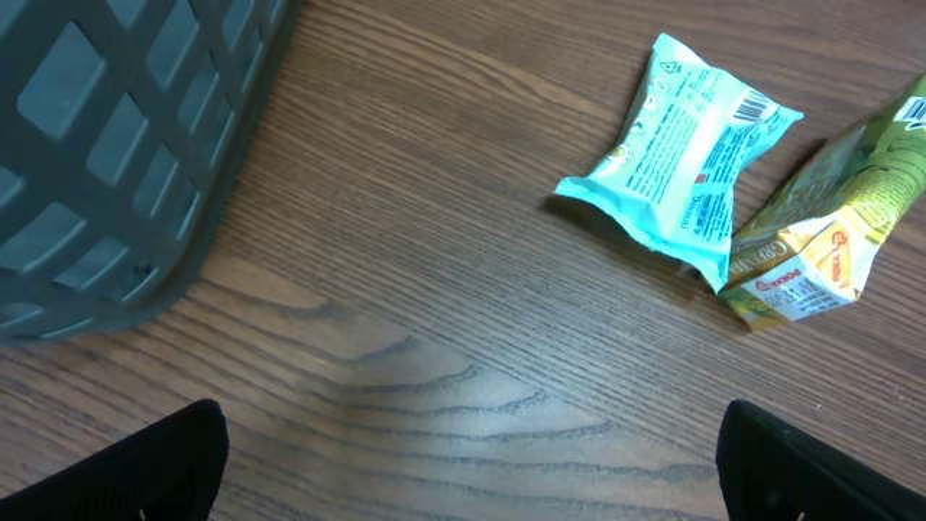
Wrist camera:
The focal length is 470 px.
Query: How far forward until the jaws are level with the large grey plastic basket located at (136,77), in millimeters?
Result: Around 59 millimeters
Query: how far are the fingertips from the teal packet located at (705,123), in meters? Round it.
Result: Around 0.21 meters
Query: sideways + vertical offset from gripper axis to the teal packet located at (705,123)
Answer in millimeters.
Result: Right: 119 millimeters, up: 32 millimeters
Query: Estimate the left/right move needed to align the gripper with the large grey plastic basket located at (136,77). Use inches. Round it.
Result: Left: 3 inches
